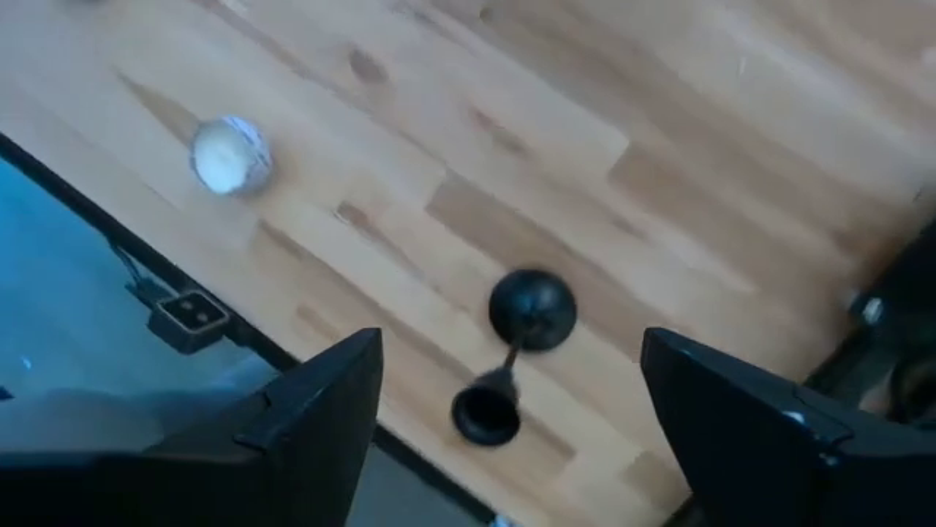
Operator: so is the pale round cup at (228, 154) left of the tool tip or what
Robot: Yes.
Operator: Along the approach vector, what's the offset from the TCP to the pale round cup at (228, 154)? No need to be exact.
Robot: 29 centimetres.
